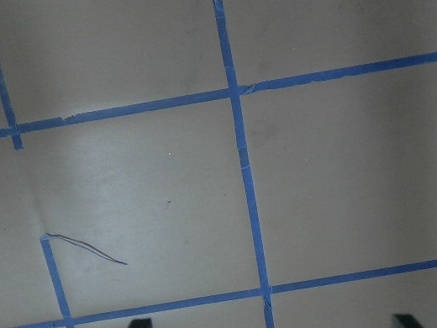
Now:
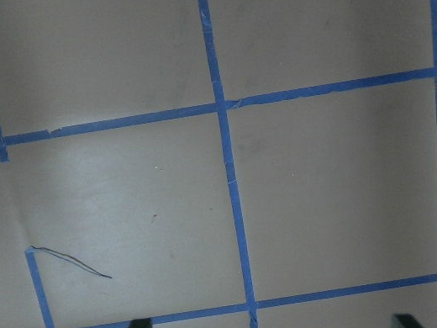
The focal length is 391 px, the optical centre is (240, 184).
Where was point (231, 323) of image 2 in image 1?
[245, 308]
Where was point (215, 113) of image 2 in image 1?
[228, 99]
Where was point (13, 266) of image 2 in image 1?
[29, 253]
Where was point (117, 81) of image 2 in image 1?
[130, 67]
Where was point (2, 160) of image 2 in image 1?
[16, 147]
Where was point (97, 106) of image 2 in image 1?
[111, 93]
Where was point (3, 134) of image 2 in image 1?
[17, 122]
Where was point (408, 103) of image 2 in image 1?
[421, 86]
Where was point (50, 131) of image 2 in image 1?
[63, 118]
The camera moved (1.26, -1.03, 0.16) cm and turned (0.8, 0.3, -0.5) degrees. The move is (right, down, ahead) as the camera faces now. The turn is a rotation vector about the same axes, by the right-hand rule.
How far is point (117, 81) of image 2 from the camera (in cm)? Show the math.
Match in image 1: (130, 67)
Lens distortion: small
With the camera's turn undone = (130, 67) rotated by (-0.8, -0.3, 0.5) degrees = (129, 72)
Disparity in x = 129 - 117 = 12 px
Pixels from centre = 129 - 240 = -111 px
Depth = (focal length · move right - pixels from centre · move ahead) / disparity = (391 · 1.26 - (-111) · 0.16) / 12 = (492.66 - (-17.76)) / 12 = 510.42 / 12 = 42.5 cm
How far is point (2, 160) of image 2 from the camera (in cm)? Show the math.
Match in image 1: (16, 147)
Lens distortion: small
With the camera's turn undone = (16, 147) rotated by (-0.8, -0.3, 0.5) degrees = (14, 150)
Disparity in x = 14 - 2 = 12 px
Pixels from centre = 14 - 240 = -226 px
Depth = (focal length · move right - pixels from centre · move ahead) / disparity = (391 · 1.26 - (-226) · 0.16) / 12 = (492.66 - (-36.16)) / 12 = 528.82 / 12 = 44.1 cm
